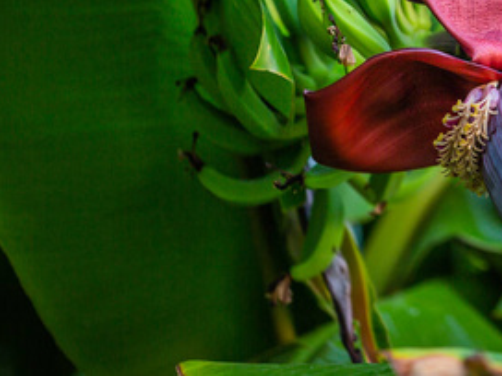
The depth of the banana bunch located at column 310, row 52 minus the depth of the yellow stamen located at column 467, row 135 comes out to 17.8 cm.
Measured in 3D, the distance from the yellow stamen located at column 467, row 135 to the banana flower located at column 493, row 141 is 1.9 cm.
The direct distance between the spot at pixel column 122, row 150 and the banana bunch located at column 310, row 52 works out to 17.3 cm.
Measured from the camera, the banana flower is 73.8 cm away.
A string stretched from the spot at pixel column 74, row 150 to the spot at pixel column 6, row 196 would measure 6.6 cm.
